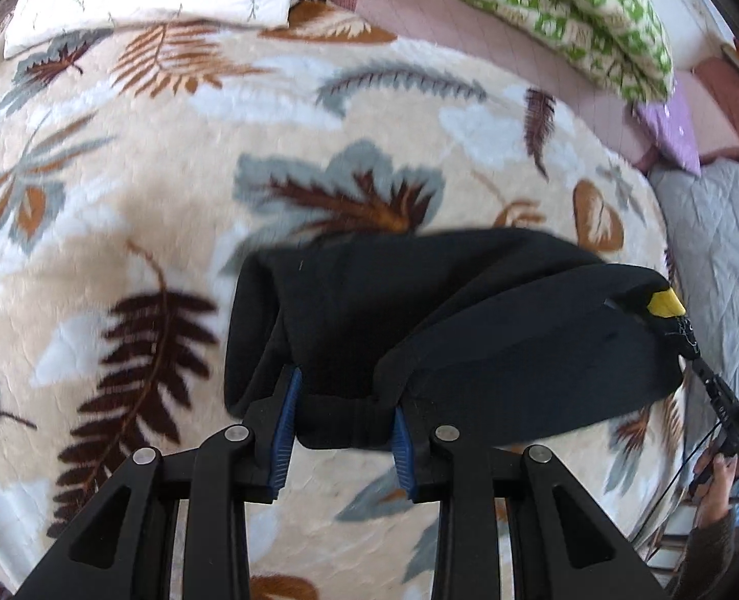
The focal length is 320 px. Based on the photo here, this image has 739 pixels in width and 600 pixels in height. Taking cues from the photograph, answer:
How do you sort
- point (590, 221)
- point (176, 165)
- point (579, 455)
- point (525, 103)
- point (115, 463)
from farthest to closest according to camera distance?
point (525, 103) > point (590, 221) > point (579, 455) > point (176, 165) > point (115, 463)

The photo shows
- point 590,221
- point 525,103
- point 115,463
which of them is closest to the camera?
point 115,463

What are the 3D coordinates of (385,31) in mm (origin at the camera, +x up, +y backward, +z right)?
(336, -289, 30)

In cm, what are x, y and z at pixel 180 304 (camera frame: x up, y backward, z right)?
(-0.3, -14.0, -9.6)

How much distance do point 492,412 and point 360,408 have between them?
9.4 centimetres

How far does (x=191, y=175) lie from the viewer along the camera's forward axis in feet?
0.529

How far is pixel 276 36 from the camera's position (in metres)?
0.224

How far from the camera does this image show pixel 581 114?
37.4 cm

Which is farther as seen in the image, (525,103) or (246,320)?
(525,103)

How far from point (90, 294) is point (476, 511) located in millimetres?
190

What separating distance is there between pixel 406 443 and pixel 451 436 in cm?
1.2

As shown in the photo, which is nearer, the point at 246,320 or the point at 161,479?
the point at 161,479

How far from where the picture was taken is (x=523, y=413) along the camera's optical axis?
0.567ft

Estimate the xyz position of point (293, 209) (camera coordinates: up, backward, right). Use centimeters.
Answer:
(5.5, -18.1, -4.6)

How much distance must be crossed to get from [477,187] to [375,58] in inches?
6.97

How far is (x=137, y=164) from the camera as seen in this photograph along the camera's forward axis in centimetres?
14.8

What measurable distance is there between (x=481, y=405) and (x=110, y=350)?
198 millimetres

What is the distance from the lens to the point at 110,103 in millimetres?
149

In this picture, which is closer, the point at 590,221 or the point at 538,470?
the point at 538,470

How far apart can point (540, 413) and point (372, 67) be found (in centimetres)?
33.3

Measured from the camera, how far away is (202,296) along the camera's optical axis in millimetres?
146

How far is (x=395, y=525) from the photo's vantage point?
5.78 inches

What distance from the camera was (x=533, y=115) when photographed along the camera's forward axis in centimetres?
33.3
